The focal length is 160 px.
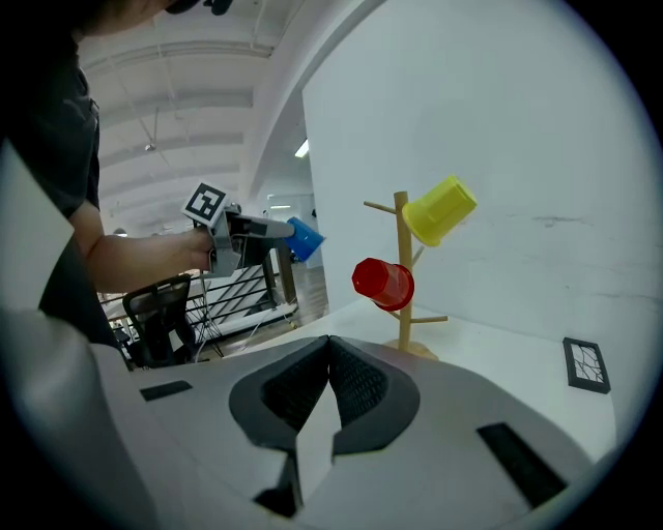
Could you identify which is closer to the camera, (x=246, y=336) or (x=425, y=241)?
(x=425, y=241)

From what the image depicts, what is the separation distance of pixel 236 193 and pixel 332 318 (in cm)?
518.9

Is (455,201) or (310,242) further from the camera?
(310,242)

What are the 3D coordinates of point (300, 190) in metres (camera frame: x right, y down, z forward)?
(-0.899, -2.113, 4.358)

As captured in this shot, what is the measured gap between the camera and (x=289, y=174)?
3884 millimetres

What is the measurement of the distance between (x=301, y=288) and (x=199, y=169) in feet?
13.693

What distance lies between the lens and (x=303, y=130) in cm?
238.1

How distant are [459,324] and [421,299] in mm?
153

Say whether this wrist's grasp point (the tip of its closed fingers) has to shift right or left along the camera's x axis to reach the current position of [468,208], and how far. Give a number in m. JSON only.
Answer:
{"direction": "right", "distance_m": 0.159}

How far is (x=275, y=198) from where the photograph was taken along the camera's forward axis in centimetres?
420.7

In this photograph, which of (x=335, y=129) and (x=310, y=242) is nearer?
(x=310, y=242)

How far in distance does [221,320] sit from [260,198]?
338.1 centimetres

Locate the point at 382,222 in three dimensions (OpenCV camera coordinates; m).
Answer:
(0.197, -0.153, 0.572)

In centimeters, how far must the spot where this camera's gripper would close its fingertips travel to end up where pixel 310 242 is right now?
19.8

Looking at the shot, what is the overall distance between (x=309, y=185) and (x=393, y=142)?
4400 mm

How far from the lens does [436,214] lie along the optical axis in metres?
0.159

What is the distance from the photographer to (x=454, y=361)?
253 mm

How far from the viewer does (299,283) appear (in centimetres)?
370.8

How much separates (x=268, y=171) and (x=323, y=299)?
232.6 centimetres

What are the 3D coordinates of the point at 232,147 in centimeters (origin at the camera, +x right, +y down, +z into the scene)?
(-242.0, -281.7, 294.6)

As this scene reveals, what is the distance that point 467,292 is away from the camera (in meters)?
0.359

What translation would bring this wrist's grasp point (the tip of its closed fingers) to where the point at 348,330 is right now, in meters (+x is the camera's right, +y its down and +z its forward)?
(0.060, 0.157, 0.347)

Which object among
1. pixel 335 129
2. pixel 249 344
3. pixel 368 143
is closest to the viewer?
pixel 368 143

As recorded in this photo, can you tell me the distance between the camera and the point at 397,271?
0.199m

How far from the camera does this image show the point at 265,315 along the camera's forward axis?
2043mm

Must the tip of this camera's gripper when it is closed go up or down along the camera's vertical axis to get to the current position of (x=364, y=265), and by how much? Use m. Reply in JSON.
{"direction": "up", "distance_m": 0.049}

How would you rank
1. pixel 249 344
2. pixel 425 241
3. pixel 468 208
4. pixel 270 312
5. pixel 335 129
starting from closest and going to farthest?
pixel 468 208 → pixel 425 241 → pixel 335 129 → pixel 249 344 → pixel 270 312
